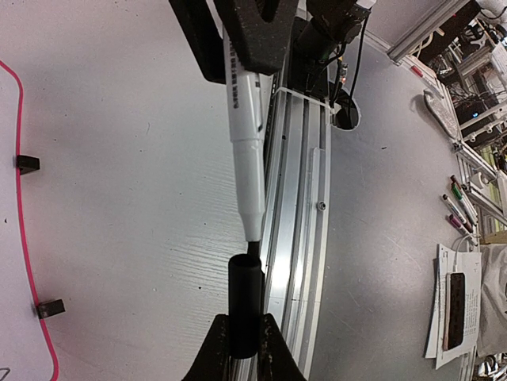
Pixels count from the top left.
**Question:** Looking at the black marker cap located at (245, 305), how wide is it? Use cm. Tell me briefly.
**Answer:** roughly 1.1 cm

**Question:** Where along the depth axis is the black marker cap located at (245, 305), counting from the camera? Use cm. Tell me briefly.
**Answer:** Around 8.2 cm.

